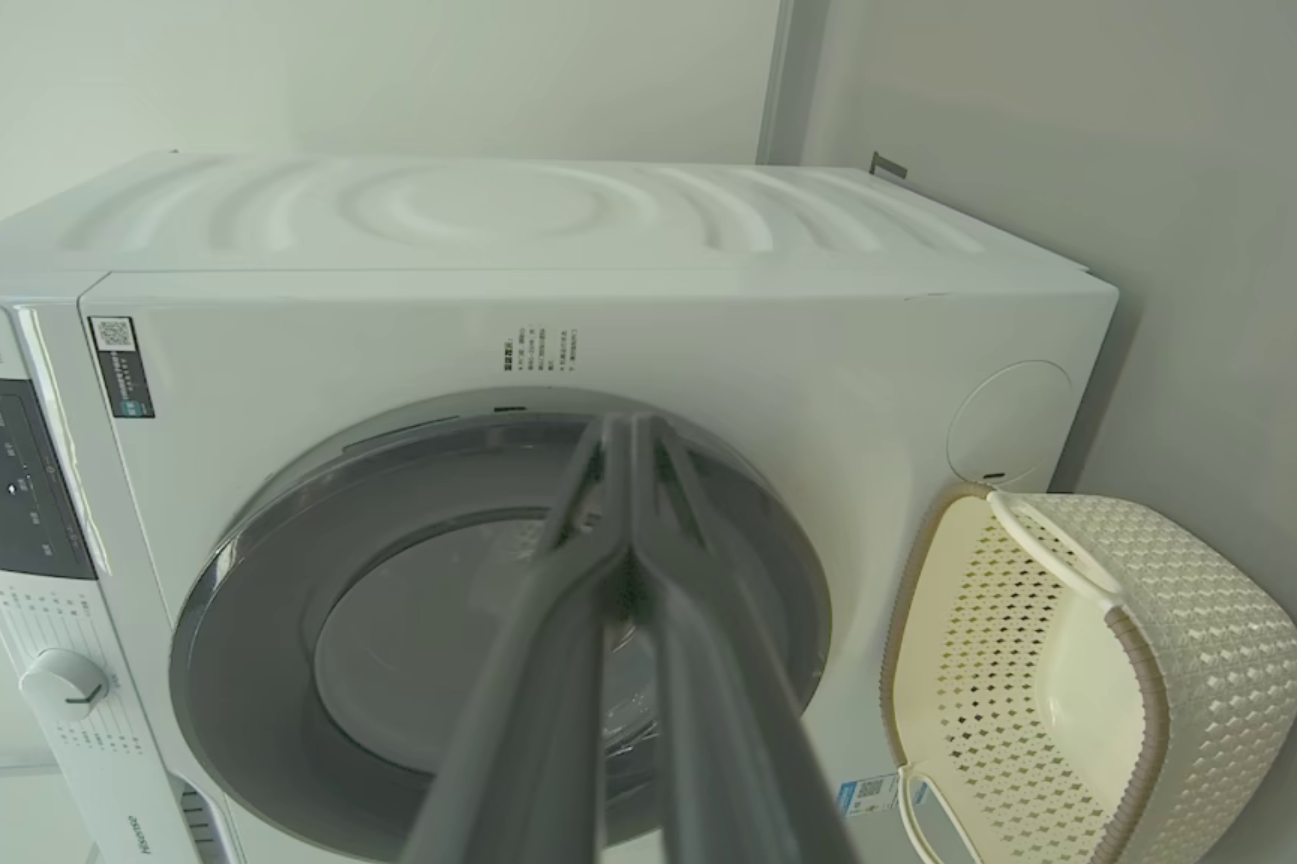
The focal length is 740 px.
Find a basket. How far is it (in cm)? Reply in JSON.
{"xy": [1093, 654], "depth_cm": 54.3}
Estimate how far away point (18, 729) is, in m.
1.24
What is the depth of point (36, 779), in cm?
128.0
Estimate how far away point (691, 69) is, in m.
0.92
